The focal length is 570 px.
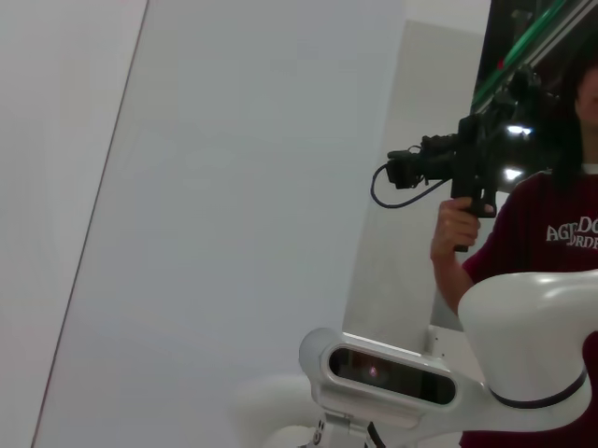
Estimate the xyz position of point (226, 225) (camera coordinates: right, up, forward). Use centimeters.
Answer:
(-9.4, 0.2, 80.7)

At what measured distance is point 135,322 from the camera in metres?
0.787

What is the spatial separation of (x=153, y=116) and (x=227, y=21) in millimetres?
171

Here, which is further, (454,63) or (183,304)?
(454,63)

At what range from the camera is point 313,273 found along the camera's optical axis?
0.816 meters

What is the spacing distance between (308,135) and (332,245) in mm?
162

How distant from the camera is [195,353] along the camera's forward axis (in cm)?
79.3

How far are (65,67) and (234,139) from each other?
0.245 m

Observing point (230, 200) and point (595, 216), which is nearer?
point (230, 200)

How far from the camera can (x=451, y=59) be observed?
4.665 feet

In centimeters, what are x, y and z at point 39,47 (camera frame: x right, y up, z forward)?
(-25.9, 18.5, 58.9)

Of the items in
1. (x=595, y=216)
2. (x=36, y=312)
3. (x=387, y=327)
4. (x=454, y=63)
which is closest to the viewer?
(x=36, y=312)

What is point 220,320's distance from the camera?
799 millimetres

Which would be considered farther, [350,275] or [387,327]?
[387,327]

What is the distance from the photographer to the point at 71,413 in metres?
0.769

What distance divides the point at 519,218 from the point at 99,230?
2.593ft

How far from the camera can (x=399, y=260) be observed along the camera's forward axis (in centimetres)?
173.5

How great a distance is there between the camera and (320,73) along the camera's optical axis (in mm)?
821

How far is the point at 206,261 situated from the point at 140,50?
1.021ft

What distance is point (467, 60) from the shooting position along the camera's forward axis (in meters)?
1.425

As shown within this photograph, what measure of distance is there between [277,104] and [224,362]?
0.374 meters

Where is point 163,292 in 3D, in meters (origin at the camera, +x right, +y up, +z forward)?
(-0.181, -0.092, 0.793)

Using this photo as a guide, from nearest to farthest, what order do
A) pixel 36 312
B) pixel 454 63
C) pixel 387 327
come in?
1. pixel 36 312
2. pixel 454 63
3. pixel 387 327
